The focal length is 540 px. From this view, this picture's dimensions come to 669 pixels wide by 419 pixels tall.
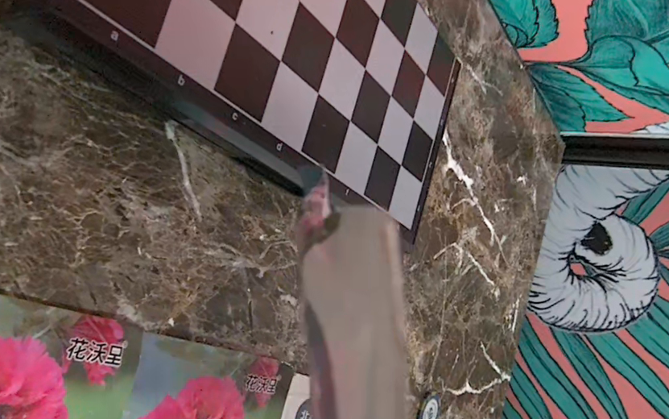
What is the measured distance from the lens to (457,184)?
1.631 ft

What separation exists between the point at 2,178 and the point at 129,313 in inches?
3.12

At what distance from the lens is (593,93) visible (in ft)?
2.159

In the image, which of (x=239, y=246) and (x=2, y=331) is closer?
(x=2, y=331)

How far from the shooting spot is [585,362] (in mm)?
676

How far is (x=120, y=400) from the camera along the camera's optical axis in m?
0.250

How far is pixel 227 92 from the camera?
25.2cm

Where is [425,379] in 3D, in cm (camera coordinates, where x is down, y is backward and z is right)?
(14.7, -48.7, 8.3)

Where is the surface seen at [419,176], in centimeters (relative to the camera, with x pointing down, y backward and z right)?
(-2.1, -39.1, 6.1)

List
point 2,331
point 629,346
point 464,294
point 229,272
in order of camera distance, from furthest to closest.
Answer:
point 629,346, point 464,294, point 229,272, point 2,331

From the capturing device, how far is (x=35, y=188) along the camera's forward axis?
21.9cm

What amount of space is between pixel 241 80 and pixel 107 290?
0.110 metres

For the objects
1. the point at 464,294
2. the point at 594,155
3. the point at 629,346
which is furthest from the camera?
the point at 594,155

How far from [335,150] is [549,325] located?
52.6 centimetres

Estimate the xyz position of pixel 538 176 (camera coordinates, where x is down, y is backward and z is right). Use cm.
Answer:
(-3.6, -65.9, 24.8)

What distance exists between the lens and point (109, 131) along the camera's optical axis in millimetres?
241

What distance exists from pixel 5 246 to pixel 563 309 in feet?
2.209

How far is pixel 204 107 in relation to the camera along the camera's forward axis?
243 mm

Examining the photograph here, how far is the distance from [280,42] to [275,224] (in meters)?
0.099

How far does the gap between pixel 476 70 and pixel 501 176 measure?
11.7cm

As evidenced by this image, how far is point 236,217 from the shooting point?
30.0 centimetres

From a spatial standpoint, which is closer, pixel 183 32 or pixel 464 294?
pixel 183 32
